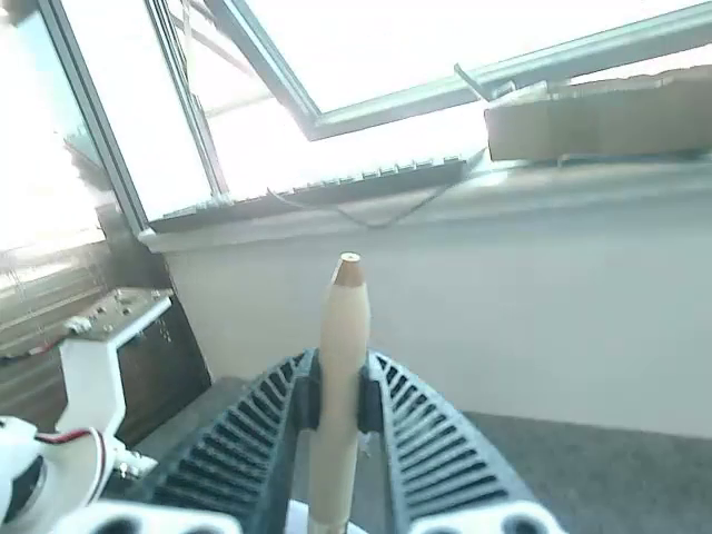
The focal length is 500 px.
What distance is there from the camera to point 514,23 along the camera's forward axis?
2.595 feet

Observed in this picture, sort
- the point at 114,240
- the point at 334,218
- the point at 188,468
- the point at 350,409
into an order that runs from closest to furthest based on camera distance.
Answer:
the point at 188,468
the point at 350,409
the point at 334,218
the point at 114,240

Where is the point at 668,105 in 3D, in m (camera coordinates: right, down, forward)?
(0.213, -0.117, 0.360)

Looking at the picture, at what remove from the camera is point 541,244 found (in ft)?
1.521

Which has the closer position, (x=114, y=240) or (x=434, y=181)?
(x=434, y=181)

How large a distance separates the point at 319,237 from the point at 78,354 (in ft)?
1.299

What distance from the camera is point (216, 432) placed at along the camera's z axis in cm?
9.9

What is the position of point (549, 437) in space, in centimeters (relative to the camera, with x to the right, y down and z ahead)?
(17.3, 16.5, 48.9)

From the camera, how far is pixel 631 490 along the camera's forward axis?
16.00 inches

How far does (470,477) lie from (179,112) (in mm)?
746

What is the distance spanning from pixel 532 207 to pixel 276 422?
38.8 centimetres

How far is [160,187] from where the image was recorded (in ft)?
2.324

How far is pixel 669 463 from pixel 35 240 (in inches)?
28.13

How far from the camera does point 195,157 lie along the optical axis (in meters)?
0.745

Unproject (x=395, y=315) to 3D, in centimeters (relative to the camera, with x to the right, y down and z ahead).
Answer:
(2.9, 5.6, 58.4)

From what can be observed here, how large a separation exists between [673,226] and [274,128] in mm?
876

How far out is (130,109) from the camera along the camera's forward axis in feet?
2.216

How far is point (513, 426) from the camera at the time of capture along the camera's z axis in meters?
0.519

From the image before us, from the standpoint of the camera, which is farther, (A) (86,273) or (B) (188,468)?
(A) (86,273)

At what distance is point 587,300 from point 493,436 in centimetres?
16.7

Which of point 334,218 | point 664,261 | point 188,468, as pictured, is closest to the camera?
point 188,468

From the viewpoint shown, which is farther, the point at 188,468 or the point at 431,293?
the point at 431,293

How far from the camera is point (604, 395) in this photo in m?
0.482
